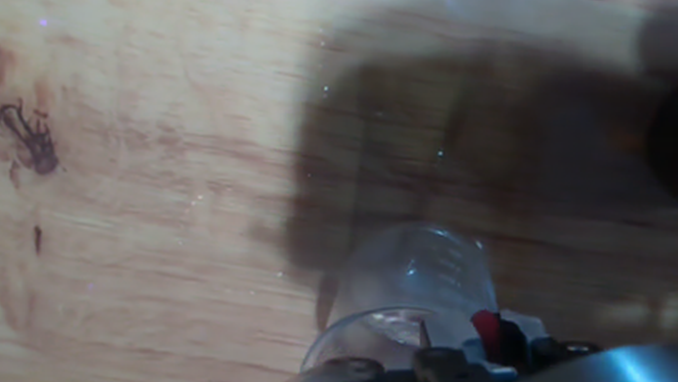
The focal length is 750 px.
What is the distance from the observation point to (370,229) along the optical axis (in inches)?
12.72

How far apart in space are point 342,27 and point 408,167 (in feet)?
0.209

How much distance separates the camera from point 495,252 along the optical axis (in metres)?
0.319

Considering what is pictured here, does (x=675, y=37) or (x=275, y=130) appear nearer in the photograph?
(x=675, y=37)

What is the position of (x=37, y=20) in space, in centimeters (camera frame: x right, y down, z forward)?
(-12.4, -7.0, 31.2)

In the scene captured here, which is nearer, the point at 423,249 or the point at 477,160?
the point at 423,249

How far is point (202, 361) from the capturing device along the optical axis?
35.4cm

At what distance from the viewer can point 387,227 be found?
32.2 centimetres

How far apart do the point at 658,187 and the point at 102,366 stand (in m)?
0.261

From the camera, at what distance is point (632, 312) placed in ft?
1.051

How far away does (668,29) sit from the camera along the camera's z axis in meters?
0.282

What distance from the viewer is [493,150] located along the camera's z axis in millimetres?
305

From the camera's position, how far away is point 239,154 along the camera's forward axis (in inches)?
12.58

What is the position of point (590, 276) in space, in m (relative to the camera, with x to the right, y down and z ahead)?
(0.106, 0.036, 0.318)

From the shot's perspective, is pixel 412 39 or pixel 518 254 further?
pixel 518 254

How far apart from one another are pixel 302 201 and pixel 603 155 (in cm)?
12.5

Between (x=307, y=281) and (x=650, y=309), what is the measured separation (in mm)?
146

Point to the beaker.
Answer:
(410, 297)
